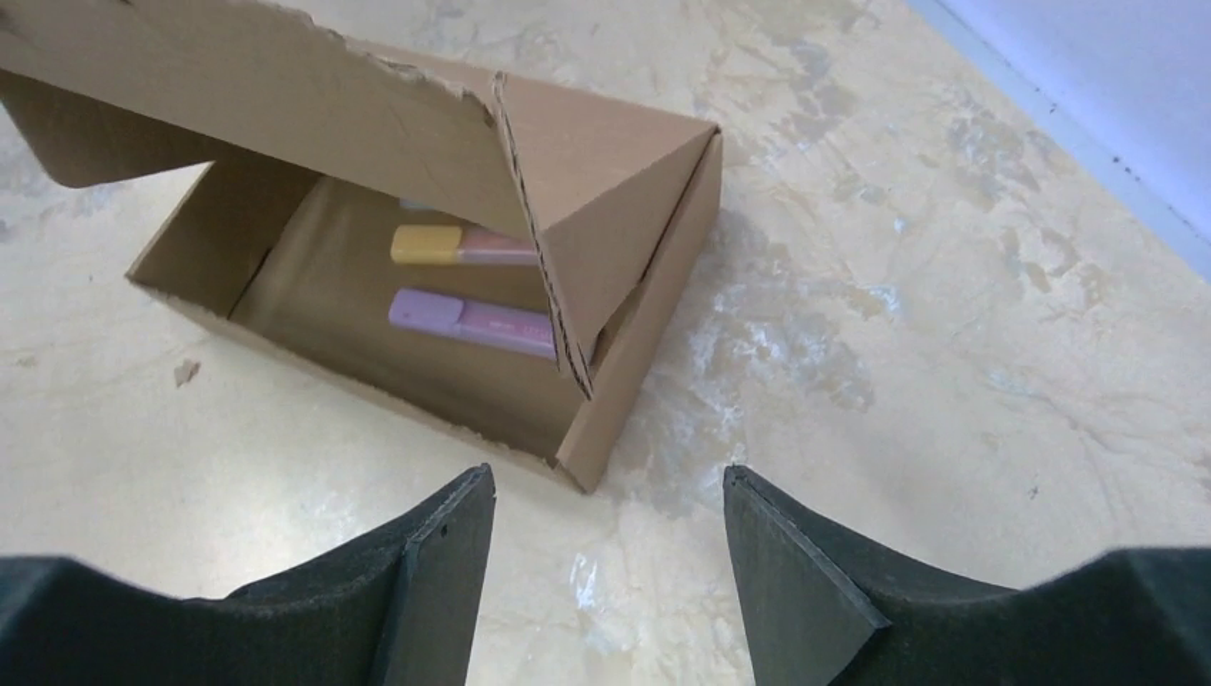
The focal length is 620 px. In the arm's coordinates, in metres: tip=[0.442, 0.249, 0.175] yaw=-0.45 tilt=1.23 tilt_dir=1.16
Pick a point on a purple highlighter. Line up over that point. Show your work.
Purple highlighter: at (430, 313)
Spot straight below the gripper: (648, 540)
Offset right in the image: about -0.116 m
Offset up in the image: about 0.121 m
Image right, in the arm's axes = (cos(yaw), sin(yaw)) = (cos(-0.45), sin(-0.45)) = (0.900, -0.435)
Image up, in the arm's axes = (-sin(yaw), cos(yaw)) = (0.435, 0.900)
Move = offset right * image right + offset up * image up = -0.116 * (0.900, -0.435) + 0.121 * (0.435, 0.900) = (-0.052, 0.159) m
New position = tip + move = (0.442, 0.249) + (-0.052, 0.159) = (0.390, 0.408) m
Length of the move = sqrt((-0.052)^2 + 0.159^2) = 0.167 m
Lined up before moving (within 0.02 m)? 0.167 >= 0.02, so no
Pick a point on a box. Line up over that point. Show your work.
Box: at (107, 65)
Spot straight below the gripper: (648, 540)
Offset right in the image: about -0.153 m
Offset up in the image: about 0.121 m
Image right, in the arm's axes = (cos(yaw), sin(yaw)) = (cos(-0.45), sin(-0.45)) = (0.900, -0.435)
Image up, in the arm's axes = (-sin(yaw), cos(yaw)) = (0.435, 0.900)
Move = offset right * image right + offset up * image up = -0.153 * (0.900, -0.435) + 0.121 * (0.435, 0.900) = (-0.085, 0.175) m
New position = tip + move = (0.442, 0.249) + (-0.085, 0.175) = (0.357, 0.424) m
Length of the move = sqrt((-0.085)^2 + 0.175^2) = 0.195 m
Lined up before moving (within 0.02 m)? 0.195 >= 0.02, so no
